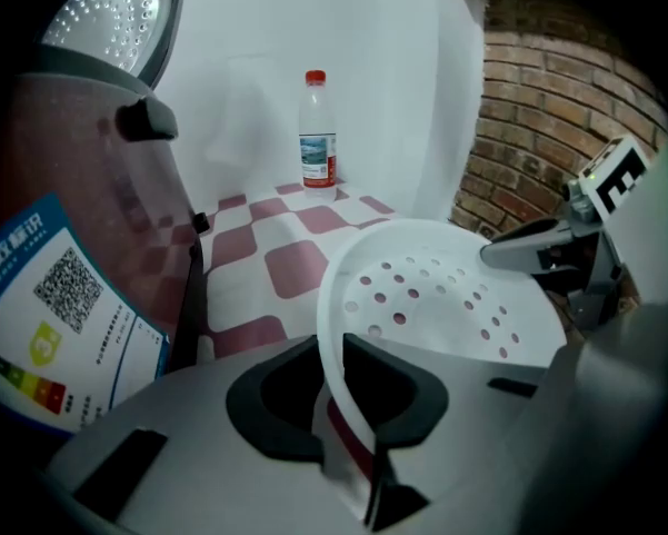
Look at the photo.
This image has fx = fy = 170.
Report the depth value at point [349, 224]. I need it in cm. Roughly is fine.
That's 25 centimetres.
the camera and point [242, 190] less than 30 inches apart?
yes
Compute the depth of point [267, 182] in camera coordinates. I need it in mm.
359 millimetres or so.
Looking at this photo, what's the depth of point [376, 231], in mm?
Point [376, 231] sits about 156 millimetres away.
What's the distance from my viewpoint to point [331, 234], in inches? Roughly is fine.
9 inches.
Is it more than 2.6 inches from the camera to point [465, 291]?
yes
